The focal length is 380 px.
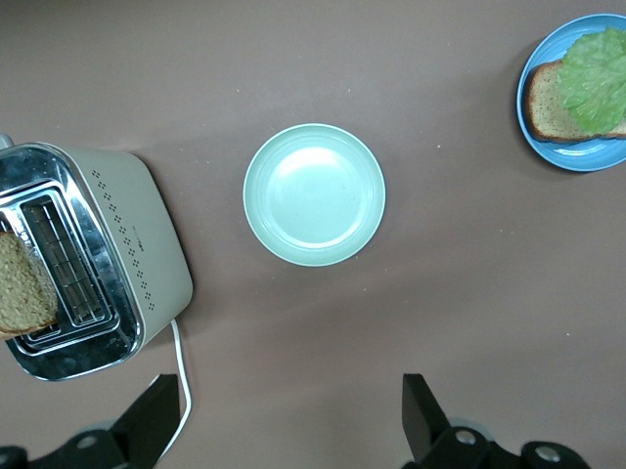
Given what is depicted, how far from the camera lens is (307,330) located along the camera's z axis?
588 mm

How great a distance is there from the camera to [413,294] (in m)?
0.575

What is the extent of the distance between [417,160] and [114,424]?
1.651 feet

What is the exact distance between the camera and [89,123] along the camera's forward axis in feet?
1.780

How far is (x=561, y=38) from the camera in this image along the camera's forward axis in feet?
1.638

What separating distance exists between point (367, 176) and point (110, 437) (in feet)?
1.533

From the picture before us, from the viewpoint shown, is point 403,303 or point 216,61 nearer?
point 216,61

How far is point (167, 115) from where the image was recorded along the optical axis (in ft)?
1.766

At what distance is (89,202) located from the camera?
38.3 cm

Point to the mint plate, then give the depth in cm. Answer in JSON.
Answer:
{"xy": [314, 194], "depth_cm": 54.6}

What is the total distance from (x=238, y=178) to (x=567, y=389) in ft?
1.996

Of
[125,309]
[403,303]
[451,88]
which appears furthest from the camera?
[403,303]

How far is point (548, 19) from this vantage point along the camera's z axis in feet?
1.659

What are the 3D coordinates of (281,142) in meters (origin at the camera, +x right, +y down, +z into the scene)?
(-0.048, -0.133, 0.523)

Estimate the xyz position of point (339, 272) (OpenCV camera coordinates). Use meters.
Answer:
(0.036, 0.050, 0.571)

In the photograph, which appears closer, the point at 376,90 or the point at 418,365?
the point at 376,90

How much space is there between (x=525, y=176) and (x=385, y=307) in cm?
27.8

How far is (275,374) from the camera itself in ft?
1.975
